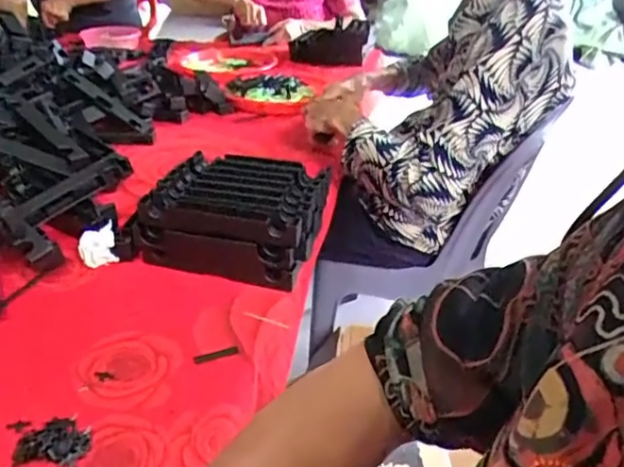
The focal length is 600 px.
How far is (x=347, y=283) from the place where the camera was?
3.838 feet

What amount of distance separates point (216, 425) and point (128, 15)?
67.29 inches

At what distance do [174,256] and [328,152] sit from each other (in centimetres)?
42.2

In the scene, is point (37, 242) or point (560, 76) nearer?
point (37, 242)

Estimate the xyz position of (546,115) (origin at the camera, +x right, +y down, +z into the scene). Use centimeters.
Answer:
(36.3, -18.3, 94.1)

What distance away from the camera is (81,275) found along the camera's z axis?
73.9 cm

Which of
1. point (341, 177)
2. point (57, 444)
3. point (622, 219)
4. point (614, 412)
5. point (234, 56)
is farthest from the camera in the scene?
point (234, 56)

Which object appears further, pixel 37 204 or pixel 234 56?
pixel 234 56

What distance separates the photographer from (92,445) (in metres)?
0.508

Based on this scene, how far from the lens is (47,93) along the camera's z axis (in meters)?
1.065

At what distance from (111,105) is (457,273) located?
722mm

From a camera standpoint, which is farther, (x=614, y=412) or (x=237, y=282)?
(x=237, y=282)

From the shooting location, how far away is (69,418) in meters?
0.532

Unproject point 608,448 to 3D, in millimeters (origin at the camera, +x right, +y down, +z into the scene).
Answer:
(108, 79, 222)

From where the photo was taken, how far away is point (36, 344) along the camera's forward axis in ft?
2.013

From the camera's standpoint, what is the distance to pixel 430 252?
3.584 ft

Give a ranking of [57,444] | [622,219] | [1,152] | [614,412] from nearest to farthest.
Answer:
[614,412] → [622,219] → [57,444] → [1,152]

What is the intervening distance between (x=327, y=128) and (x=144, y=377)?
573 mm

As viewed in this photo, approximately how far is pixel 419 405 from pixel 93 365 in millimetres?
376

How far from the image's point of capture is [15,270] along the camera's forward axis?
2.378 feet

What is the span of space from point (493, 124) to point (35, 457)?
2.275 ft

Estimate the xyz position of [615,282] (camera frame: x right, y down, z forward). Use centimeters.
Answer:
(12.6, 2.0, 25.2)

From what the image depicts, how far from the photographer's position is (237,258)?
72.7 cm
